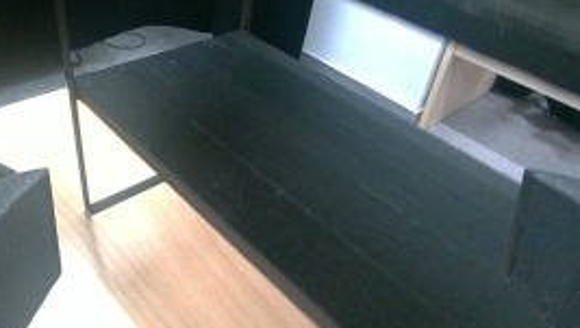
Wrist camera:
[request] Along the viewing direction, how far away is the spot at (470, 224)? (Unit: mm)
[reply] Approximately 314 millimetres.
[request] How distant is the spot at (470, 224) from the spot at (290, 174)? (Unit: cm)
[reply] About 12 centimetres, straight-line.
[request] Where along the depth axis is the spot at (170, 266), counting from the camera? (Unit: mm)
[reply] 405 millimetres, roughly.
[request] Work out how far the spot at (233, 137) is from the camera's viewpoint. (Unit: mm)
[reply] 340 millimetres, roughly.
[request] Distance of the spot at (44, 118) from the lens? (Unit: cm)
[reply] Roughly 55 centimetres from the viewpoint.
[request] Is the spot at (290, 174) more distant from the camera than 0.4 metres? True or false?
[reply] False
